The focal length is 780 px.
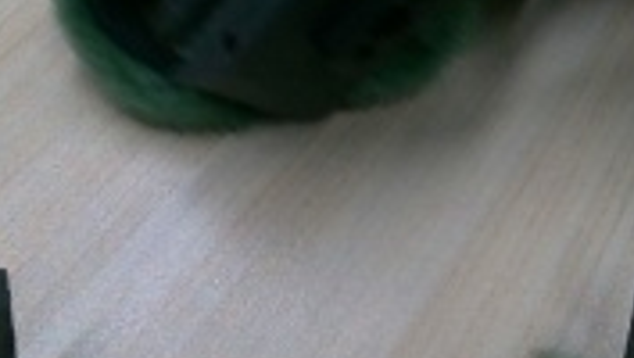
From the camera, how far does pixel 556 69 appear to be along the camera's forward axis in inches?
5.51

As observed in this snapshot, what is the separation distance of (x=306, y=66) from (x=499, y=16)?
0.048m

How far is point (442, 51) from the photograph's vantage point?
130 mm

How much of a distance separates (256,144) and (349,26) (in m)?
0.027

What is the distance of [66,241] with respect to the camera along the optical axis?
0.374ft

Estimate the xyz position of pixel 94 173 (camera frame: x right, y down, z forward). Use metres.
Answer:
(-0.035, -0.001, 0.121)

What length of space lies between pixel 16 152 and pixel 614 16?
0.107 meters

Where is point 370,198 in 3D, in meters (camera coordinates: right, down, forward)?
(0.008, 0.003, 0.122)

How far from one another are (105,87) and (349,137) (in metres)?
0.040

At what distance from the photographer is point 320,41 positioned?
4.40 inches

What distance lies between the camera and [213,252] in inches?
4.52

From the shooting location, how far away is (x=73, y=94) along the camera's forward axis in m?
0.130

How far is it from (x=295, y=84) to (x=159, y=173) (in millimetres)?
26

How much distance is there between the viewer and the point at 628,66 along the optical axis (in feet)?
0.464

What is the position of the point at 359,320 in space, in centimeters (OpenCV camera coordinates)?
(0.6, 2.0, 11.0)

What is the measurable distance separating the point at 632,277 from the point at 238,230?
0.059 metres

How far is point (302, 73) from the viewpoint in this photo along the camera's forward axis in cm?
11.6

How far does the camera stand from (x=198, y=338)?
10.7cm
